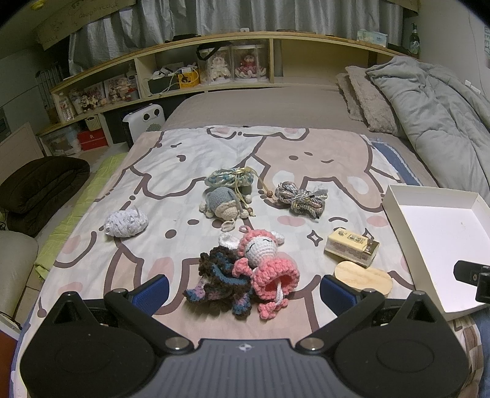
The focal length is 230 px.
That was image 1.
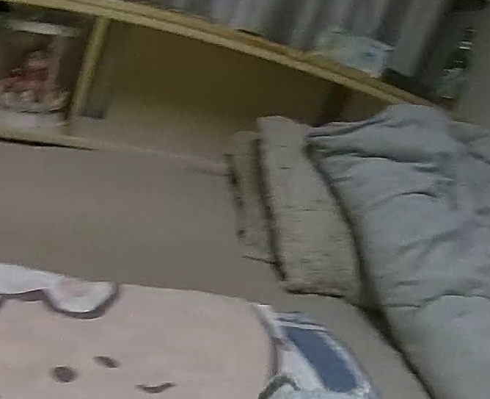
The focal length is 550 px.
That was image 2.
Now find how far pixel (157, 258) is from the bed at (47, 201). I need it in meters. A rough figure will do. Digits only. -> 0.21
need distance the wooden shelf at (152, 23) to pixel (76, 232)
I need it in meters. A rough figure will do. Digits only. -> 0.48
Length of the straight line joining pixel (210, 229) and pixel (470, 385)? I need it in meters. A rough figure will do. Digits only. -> 0.52
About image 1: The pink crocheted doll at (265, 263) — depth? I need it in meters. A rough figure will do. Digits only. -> 0.27
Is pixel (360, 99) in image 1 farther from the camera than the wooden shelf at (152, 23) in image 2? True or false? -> false
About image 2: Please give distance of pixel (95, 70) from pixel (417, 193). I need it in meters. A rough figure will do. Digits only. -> 0.85
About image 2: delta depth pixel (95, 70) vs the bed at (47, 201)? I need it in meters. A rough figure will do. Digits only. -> 0.48
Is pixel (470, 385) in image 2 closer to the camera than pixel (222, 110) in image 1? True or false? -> true
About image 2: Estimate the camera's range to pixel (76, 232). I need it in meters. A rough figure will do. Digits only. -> 0.76
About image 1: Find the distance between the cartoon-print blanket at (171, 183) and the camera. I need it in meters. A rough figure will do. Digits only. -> 0.47
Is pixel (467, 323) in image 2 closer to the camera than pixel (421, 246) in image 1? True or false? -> false
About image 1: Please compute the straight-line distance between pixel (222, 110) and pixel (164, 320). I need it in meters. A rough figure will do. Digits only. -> 0.78
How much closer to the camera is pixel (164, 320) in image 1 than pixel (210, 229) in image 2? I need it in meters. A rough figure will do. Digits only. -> 0.68
